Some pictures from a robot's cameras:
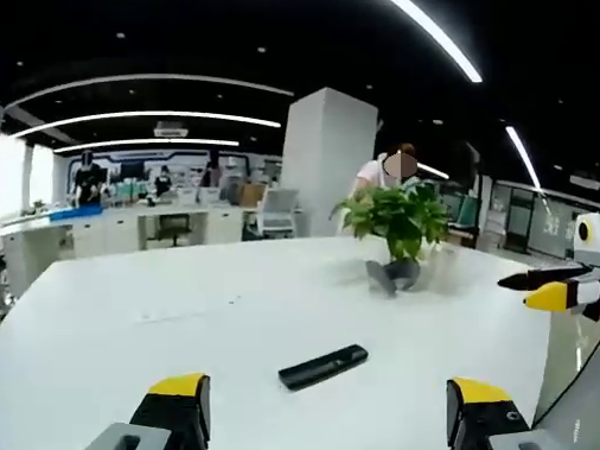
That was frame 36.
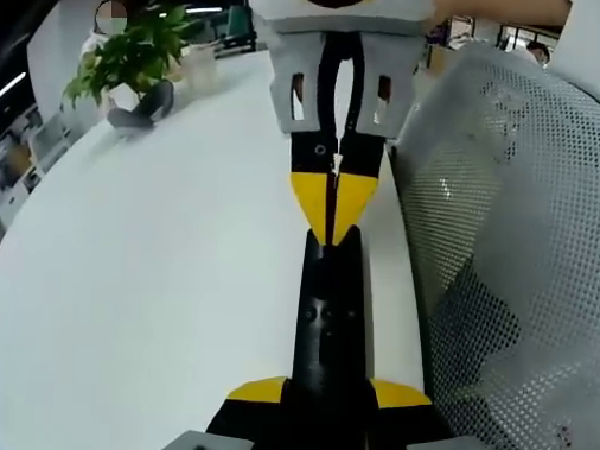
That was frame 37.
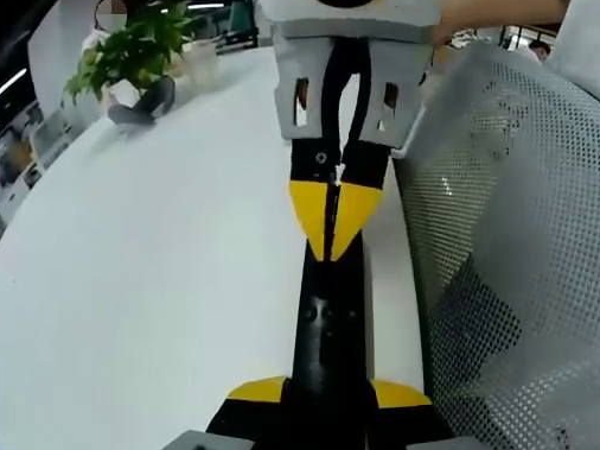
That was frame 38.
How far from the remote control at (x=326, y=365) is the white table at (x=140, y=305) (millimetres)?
About 151 millimeters.
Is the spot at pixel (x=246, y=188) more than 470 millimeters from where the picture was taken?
No.
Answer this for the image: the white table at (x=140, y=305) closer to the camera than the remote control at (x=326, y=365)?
No.
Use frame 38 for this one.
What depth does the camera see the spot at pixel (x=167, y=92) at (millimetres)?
About 461 millimeters.
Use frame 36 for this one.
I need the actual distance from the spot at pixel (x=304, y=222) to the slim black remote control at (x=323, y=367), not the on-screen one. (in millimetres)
About 2703 millimeters.
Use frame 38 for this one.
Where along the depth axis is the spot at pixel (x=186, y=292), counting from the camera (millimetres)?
About 169 millimeters.
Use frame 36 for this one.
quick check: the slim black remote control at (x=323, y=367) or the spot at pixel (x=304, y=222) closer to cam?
The slim black remote control at (x=323, y=367).
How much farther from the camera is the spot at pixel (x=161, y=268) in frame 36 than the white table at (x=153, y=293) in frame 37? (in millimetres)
545 millimeters.
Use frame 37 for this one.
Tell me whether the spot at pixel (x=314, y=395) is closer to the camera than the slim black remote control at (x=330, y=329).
Yes.
